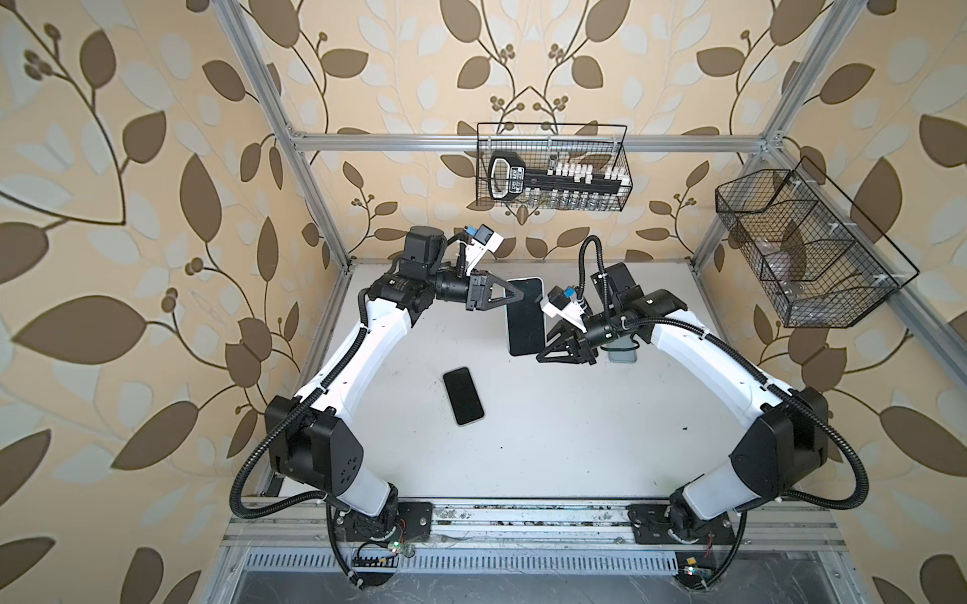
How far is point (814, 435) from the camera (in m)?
0.445
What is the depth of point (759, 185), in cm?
95.3
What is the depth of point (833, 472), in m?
0.754
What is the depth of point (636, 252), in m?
1.232
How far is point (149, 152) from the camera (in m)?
0.598
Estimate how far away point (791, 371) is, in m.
0.873
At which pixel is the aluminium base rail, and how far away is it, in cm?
(583, 524), 75.9 cm
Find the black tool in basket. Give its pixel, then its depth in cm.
(509, 176), 84.7 cm
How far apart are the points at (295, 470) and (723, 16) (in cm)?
109.1
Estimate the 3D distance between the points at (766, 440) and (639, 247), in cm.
86.2
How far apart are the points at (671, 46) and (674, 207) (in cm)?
44.2
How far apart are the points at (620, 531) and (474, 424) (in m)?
0.374
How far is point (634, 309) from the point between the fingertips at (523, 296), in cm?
19.1
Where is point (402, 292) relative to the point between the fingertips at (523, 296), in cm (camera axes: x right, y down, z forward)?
-19.0, -0.4, -10.8
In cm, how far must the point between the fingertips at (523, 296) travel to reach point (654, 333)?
22.6
